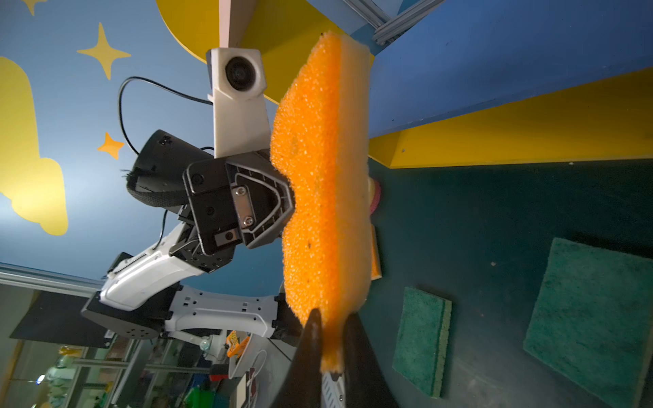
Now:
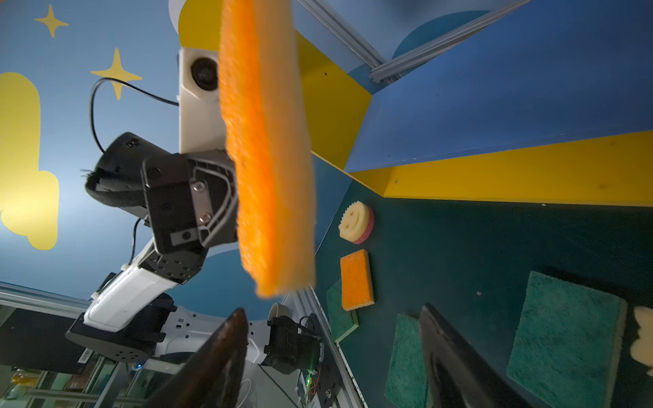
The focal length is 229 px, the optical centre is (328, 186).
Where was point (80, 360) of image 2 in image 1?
[106, 335]
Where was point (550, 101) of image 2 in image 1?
[589, 29]
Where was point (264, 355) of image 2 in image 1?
[273, 329]
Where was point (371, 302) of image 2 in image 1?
[379, 276]
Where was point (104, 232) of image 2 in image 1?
[112, 216]
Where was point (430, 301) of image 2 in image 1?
[439, 274]
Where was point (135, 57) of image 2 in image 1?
[120, 31]
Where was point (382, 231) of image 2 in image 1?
[389, 204]
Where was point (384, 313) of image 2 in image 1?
[392, 286]
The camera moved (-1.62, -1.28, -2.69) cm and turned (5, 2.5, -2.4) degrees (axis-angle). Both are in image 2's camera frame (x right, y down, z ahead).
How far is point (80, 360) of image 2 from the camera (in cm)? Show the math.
Same point in image 1: (106, 335)
Lens distortion: small, but non-square pixels can throw off triangulation
Depth by eye ≈ 68.8 cm
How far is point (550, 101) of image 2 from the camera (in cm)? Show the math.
Same point in image 1: (589, 29)
Lens distortion: small, but non-square pixels can throw off triangulation
Depth by eye ≈ 21.9 cm
